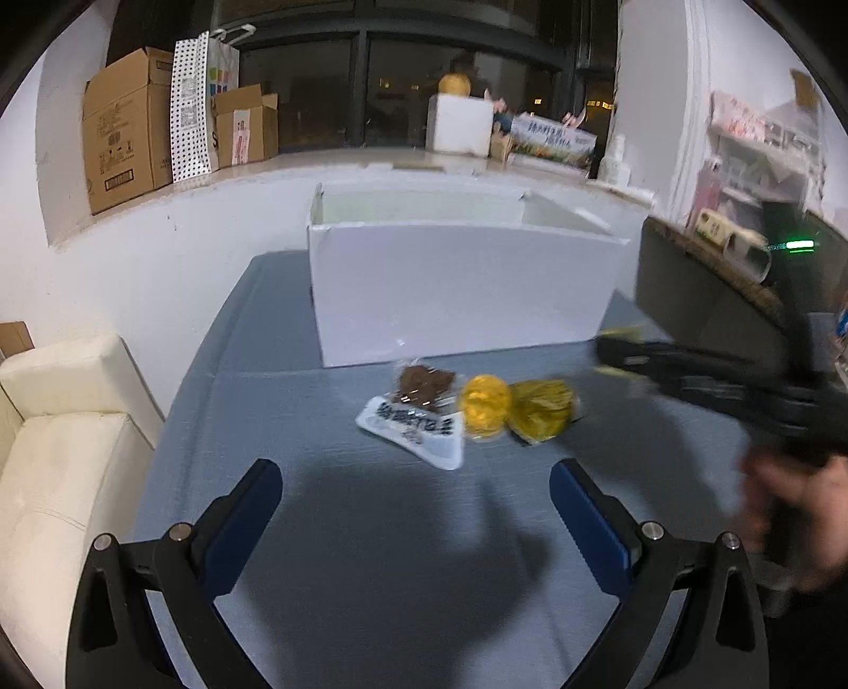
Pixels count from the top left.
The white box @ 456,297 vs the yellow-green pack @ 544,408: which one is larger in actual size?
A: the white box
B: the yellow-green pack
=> A
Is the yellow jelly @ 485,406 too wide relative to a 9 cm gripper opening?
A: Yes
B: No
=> B
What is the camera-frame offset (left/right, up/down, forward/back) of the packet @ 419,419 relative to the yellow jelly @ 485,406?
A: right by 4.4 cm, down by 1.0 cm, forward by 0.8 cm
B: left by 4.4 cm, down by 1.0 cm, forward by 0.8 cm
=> B
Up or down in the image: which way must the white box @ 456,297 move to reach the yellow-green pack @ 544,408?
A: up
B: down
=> B
